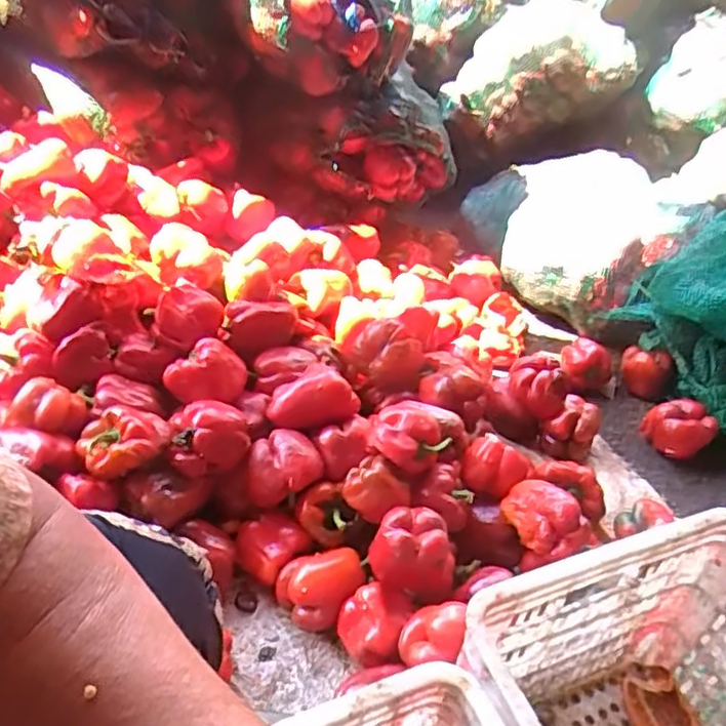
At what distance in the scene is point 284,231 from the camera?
1169 mm

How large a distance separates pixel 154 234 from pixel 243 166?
1.195 ft

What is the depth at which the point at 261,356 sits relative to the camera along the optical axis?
3.315 feet

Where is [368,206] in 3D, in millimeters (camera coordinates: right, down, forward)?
(12, -340, 1439)

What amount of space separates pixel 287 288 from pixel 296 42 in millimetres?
510

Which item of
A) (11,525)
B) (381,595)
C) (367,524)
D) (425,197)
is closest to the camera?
(11,525)

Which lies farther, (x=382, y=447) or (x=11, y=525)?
(x=382, y=447)

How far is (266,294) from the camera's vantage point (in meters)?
1.040

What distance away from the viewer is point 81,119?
1203 mm

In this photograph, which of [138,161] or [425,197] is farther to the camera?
[425,197]

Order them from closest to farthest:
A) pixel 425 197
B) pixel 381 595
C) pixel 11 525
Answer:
pixel 11 525 → pixel 381 595 → pixel 425 197

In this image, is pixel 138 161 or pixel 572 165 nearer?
pixel 138 161

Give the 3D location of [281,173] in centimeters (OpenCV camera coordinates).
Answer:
(-17.0, -39.4, 137.6)

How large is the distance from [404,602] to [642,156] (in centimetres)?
136.3

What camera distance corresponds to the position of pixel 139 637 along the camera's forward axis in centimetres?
29.0

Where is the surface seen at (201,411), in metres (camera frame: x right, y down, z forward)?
(-0.214, 0.064, 0.875)

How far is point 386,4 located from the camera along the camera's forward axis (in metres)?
1.292

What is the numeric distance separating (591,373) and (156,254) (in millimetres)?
817

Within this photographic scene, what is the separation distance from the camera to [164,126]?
129.6cm

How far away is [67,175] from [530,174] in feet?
3.823

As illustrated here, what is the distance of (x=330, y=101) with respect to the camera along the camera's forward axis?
1351 millimetres

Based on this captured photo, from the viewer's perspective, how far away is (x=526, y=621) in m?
0.640

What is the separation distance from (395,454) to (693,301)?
0.689m
